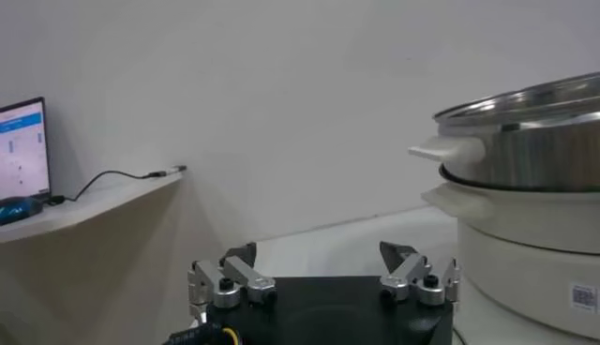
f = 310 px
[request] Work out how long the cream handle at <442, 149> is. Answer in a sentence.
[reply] A ruler laid along the cream handle at <442, 149> would read about 7.9 cm.
